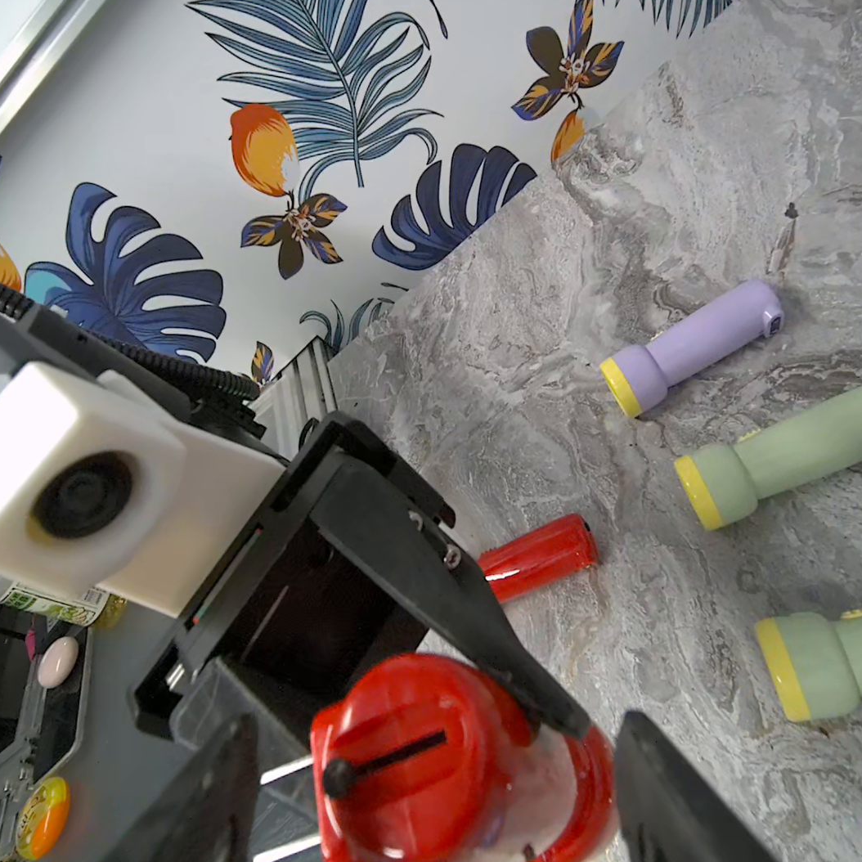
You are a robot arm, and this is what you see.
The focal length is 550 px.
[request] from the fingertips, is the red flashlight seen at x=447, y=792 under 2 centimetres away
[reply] yes
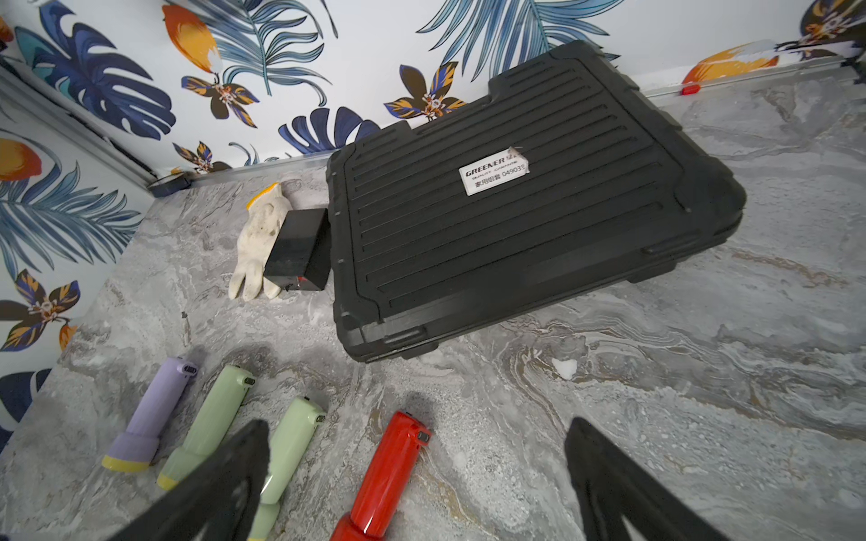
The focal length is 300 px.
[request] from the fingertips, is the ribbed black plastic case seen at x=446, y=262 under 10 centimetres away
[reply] no
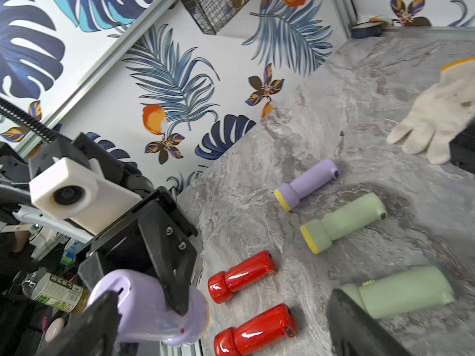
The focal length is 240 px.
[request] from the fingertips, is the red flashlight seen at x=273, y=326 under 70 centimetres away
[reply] yes
